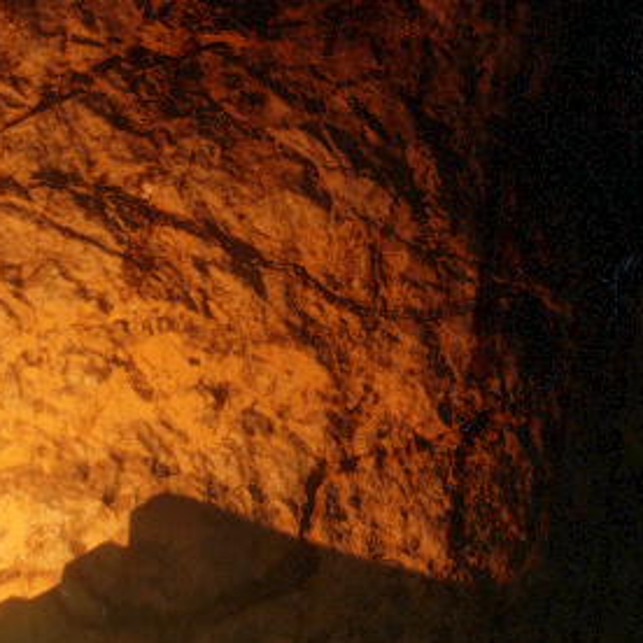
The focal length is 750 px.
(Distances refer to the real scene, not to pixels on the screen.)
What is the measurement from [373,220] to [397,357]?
587 millimetres

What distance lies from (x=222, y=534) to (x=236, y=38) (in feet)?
6.84

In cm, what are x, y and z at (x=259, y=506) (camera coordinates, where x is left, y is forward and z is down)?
(25, 320, 71)

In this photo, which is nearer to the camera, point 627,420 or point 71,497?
point 71,497

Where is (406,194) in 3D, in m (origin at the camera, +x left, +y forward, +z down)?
(-0.37, 3.16, -0.56)

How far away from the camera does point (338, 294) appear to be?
3.18 m

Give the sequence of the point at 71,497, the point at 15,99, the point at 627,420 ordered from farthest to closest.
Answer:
the point at 627,420 > the point at 71,497 > the point at 15,99

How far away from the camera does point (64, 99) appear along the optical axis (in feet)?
10.0

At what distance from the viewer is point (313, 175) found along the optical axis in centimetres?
308

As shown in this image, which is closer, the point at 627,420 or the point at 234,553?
the point at 234,553

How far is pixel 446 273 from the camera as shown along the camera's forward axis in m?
3.23

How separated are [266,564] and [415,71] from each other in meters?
2.12

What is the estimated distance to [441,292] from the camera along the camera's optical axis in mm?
3223

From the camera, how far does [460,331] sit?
3.25 metres

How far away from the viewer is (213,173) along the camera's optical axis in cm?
310

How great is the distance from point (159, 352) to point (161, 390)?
152mm

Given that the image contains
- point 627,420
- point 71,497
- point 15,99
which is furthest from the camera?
point 627,420

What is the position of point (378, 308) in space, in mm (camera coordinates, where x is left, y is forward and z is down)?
(-242, 3198, -78)

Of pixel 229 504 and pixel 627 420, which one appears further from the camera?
pixel 627 420

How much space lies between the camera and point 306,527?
10.5ft

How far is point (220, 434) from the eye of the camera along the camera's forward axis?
3.19 m

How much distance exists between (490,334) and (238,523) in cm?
129

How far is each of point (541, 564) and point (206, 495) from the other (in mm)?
1409
